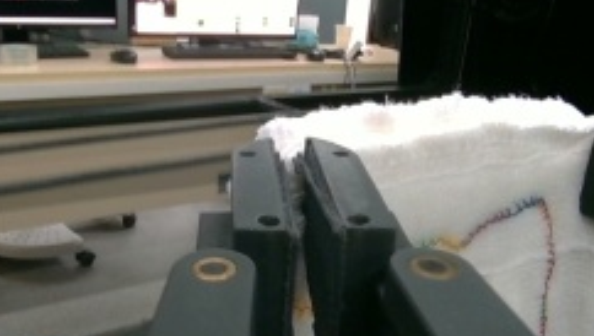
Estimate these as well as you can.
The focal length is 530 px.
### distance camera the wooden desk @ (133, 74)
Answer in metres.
~1.34 metres

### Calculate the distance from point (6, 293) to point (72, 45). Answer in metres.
~0.80 metres

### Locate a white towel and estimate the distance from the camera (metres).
(477, 192), 0.15 metres

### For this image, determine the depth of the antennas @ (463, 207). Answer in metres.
I'd need a view that shows the antennas, and this one doesn't.

